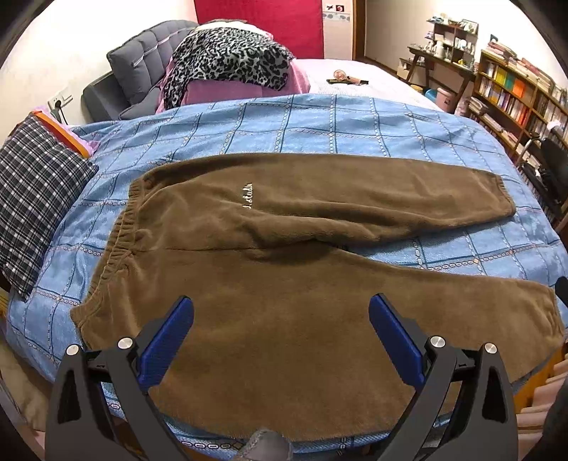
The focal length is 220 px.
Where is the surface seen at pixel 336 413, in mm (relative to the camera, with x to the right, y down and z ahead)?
(60, 196, 174)

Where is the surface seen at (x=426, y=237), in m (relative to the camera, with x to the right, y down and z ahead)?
(0.243, 0.006, 0.310)

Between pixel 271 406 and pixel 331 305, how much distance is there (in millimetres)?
141

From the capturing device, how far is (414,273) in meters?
0.26

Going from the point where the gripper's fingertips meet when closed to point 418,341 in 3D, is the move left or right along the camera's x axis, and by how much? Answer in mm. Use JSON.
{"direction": "right", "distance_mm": 56}

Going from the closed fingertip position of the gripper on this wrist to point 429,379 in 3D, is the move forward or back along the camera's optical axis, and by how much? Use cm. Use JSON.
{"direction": "back", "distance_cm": 8.4}

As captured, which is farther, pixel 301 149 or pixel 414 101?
pixel 414 101

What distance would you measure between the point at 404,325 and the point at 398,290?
20.1cm

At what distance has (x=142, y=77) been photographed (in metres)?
0.84

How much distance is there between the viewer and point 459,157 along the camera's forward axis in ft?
1.43

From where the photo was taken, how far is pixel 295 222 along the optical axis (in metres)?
0.30

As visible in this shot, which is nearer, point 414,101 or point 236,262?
point 236,262

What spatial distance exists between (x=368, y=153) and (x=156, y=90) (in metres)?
1.36

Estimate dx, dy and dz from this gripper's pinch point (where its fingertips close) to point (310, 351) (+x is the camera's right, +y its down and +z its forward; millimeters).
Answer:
(32, 98, 89)

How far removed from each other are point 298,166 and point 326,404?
39.8 centimetres

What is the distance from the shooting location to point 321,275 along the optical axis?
27.6cm

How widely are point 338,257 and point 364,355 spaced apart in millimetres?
135

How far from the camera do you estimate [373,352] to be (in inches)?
8.31

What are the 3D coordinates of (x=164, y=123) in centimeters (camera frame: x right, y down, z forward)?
(-36.5, -34.3, 54.7)

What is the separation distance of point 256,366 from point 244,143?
46.0 cm

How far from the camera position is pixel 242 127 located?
526mm

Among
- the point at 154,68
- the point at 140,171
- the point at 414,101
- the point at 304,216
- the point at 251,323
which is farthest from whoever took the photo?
the point at 414,101

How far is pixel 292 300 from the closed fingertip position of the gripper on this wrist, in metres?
0.14

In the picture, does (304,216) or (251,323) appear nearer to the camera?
(251,323)

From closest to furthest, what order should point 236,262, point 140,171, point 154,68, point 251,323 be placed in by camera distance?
point 251,323 → point 236,262 → point 140,171 → point 154,68

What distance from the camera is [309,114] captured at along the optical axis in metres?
0.54

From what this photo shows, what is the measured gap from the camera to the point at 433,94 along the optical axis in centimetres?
199.6
